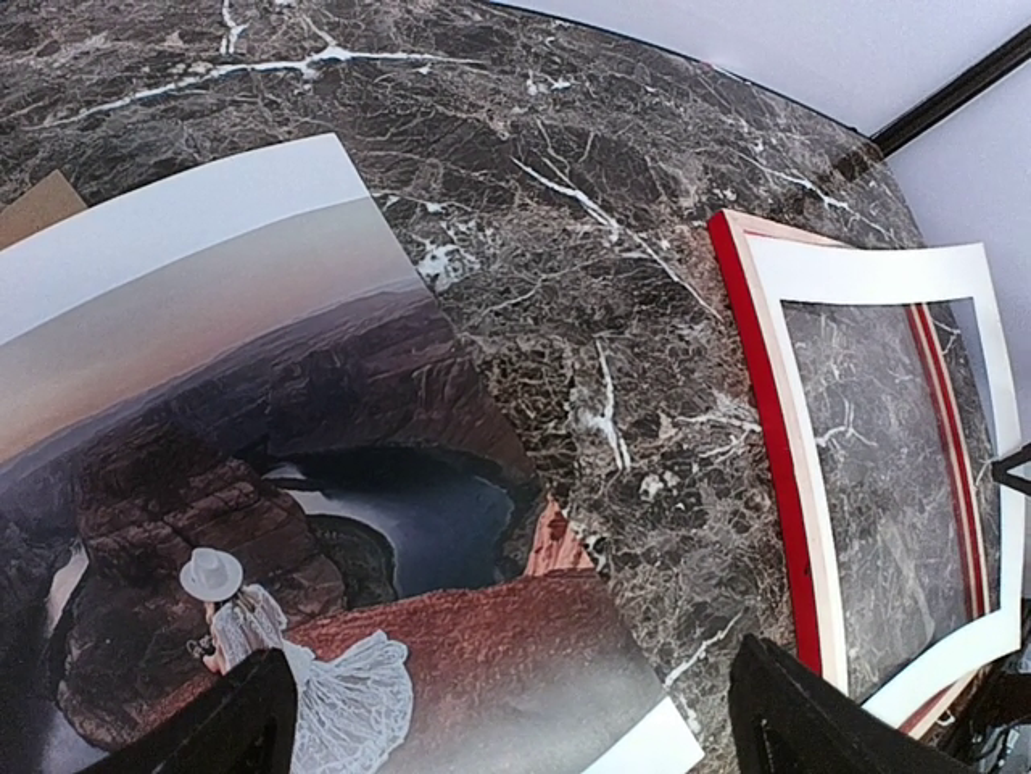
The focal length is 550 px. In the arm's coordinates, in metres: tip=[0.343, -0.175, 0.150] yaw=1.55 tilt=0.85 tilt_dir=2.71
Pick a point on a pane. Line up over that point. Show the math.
Pane: at (907, 573)
Spot straight below the gripper: (378, 626)
Gap right in the picture ≈ 0.429 m
Gap up in the picture ≈ -0.008 m (measured parallel to the ground, though from here the point appears above the landing spot)
Picture right, in the arm's axes = (cos(yaw), sin(yaw)) = (cos(1.55), sin(1.55)) = (0.021, 1.000)
Picture up, in the arm's axes = (-sin(yaw), cos(yaw)) = (-1.000, 0.021)
Move = gap right × picture right + gap up × picture up = 0.429 × (0.021, 1.000) + (-0.008) × (-1.000, 0.021) = (0.017, 0.429) m
Goal = tip + move = (0.343, -0.175) + (0.017, 0.429) = (0.360, 0.254) m
Length of the move = √(0.017² + 0.429²) = 0.429 m
Lined up before moving (within 0.02 m)? 0.429 ≥ 0.02, so no
